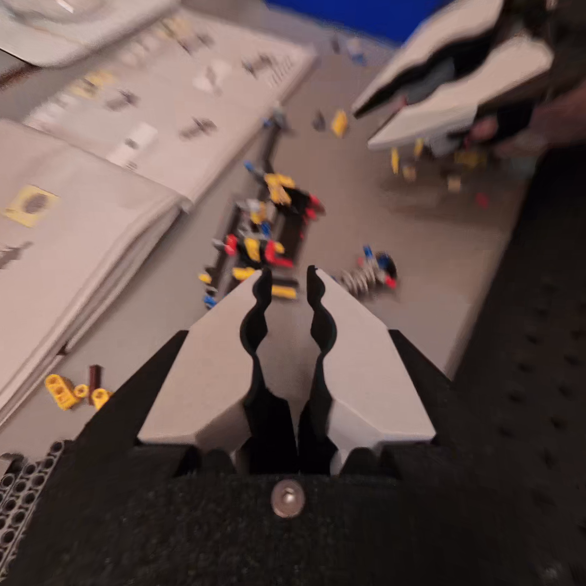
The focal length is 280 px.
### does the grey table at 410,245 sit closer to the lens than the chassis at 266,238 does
No.

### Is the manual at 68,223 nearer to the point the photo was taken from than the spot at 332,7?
Yes.

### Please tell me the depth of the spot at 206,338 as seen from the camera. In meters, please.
0.092 m.

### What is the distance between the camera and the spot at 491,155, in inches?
11.2 in.

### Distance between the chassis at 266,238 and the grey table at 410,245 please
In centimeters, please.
12.1 cm.

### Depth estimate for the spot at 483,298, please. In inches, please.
8.4 in.

